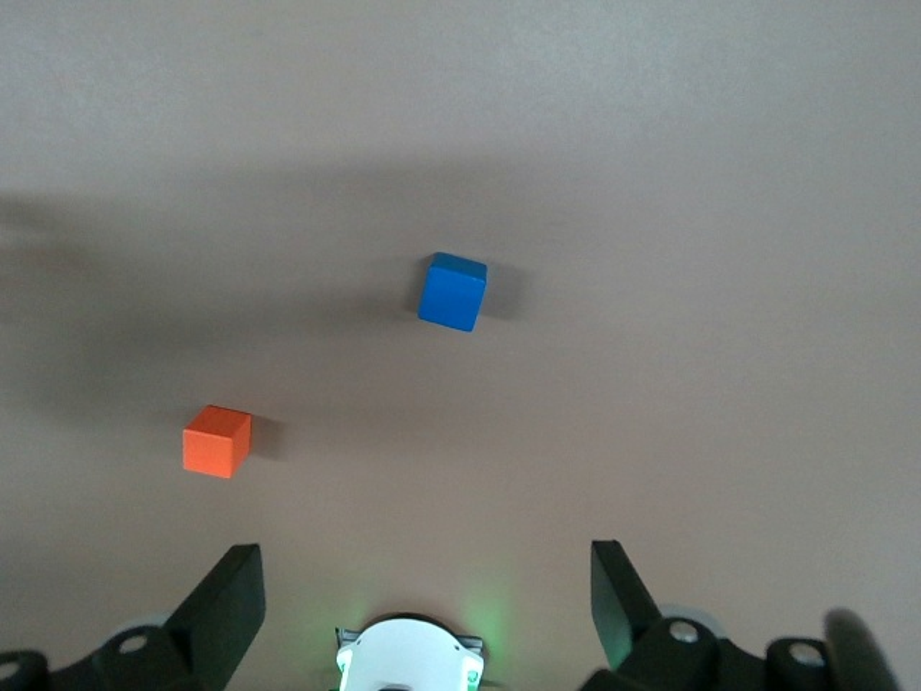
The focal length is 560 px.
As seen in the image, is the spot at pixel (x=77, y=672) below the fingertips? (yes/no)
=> Yes.
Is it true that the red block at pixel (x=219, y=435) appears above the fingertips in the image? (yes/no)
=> Yes.
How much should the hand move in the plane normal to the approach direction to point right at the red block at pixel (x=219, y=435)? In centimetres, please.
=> Shift 22.7 cm left and 7.1 cm down.
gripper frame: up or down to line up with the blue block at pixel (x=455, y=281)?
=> You'd move up.
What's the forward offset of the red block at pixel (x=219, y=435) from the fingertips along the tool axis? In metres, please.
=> 0.381 m.
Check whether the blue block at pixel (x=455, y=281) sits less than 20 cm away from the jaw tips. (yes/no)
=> no
